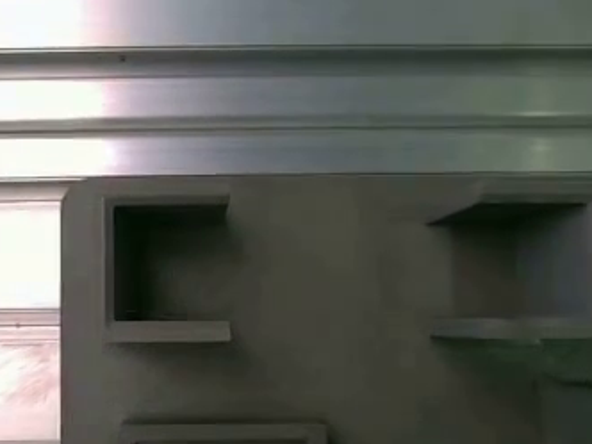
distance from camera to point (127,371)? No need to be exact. It's about 20 cm away.
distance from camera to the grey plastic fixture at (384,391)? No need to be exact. It's about 21 cm away.
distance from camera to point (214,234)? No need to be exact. It's about 21 cm away.
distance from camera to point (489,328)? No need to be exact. It's about 18 cm away.
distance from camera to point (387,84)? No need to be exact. It's about 23 cm away.
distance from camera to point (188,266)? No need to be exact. It's about 21 cm away.
